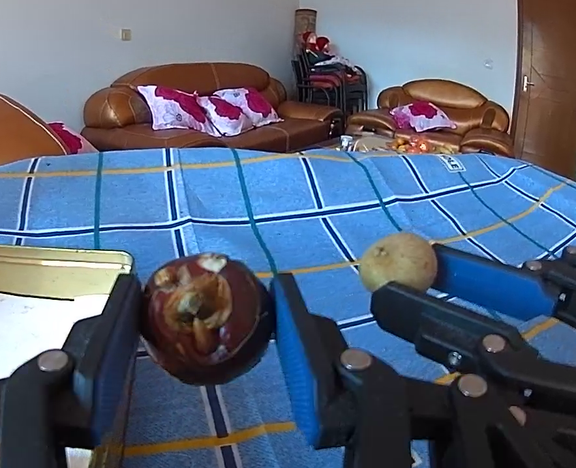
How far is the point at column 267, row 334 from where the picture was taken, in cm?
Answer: 11.1 centimeters
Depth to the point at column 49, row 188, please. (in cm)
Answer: 36.0 centimeters
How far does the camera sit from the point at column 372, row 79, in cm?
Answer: 418.0 centimeters
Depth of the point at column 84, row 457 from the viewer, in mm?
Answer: 149 millimeters
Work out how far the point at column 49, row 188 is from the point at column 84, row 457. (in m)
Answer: 0.306 meters
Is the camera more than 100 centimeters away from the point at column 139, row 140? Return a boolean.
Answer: true
